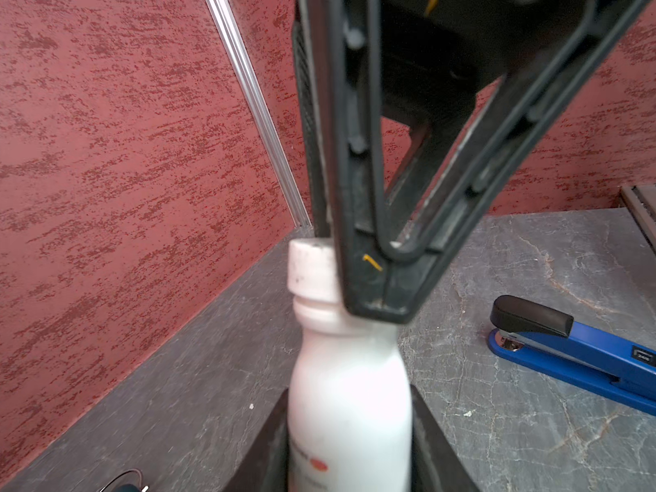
Question: Work out which of point 70,468 and point 644,286 is closer to the camera.
[a] point 644,286 [b] point 70,468
Answer: a

Question: What distance separates point 482,119 from the camera?
[a] 5.8 cm [b] 3.6 cm
Answer: a

Question: What distance is point 143,461 from the camera at?
[a] 34.1 cm [b] 97.8 cm [c] 165.7 cm [d] 57.8 cm
Answer: a

Question: Estimate the camera's range to point 73,153.
[a] 88.8 cm [b] 12.3 cm [c] 23.8 cm [d] 46.0 cm
Answer: d

Question: Distance of point 106,291 from the lens?
[a] 24.1 cm [b] 49.5 cm
Answer: b

